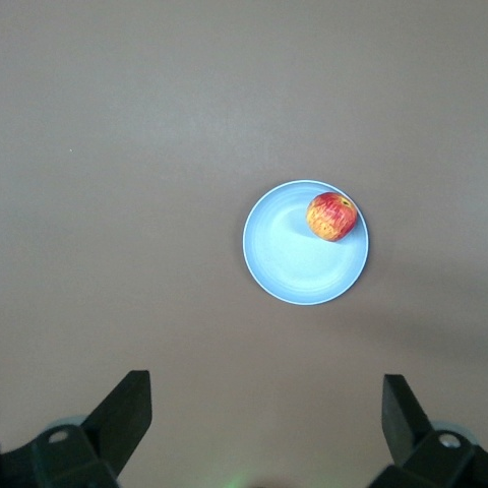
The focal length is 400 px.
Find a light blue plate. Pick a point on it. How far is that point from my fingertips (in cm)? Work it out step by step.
Where the fingertips would meet: pixel (267, 397), depth ~ 16.4 cm
Light blue plate: pixel (289, 259), depth ~ 65.0 cm
Ahead = object depth - fingertip depth = 65.0 - 16.4 = 48.6 cm
Right of the fingertips ~ 0.6 cm
Down from the fingertips ~ -4.4 cm
Total distance = sqrt(ahead**2 + right**2 + down**2) = sqrt(48.6**2 + 0.6**2 + (-4.4)**2) = 48.8 cm
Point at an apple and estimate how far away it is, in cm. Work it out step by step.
Position in the image: (331, 216)
Opposite edges: (314, 198), (348, 232)
Span in the image = sqrt((348 - 314)**2 + (232 - 198)**2) = 48 px
Physical span ~ 7.0 cm
Distance from the camera = focal length * physical span / span in the image = 400 * 7.0 / 48 = 58.3 cm
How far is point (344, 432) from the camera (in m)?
0.691
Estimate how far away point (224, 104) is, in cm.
63.7
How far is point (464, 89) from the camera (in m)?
0.599
